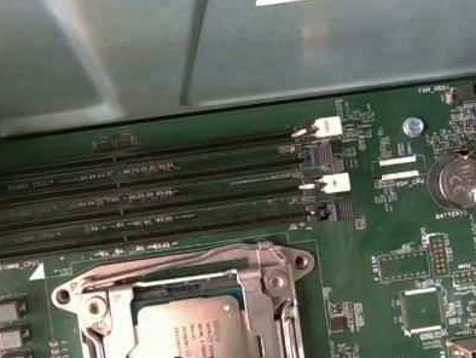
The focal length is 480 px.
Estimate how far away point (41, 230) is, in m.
0.19
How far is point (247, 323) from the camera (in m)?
0.18
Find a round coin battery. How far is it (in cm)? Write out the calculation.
Pixel: (459, 182)
Opposite edges: (450, 153), (468, 208)
Apparent size = sqrt((468 - 450)**2 + (208 - 153)**2) = 58 px
Actual size ~ 2.2 cm
Depth = focal length * actual size / apparent size = 480 * 2.2 / 58 = 18.2 cm
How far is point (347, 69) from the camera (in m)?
0.16
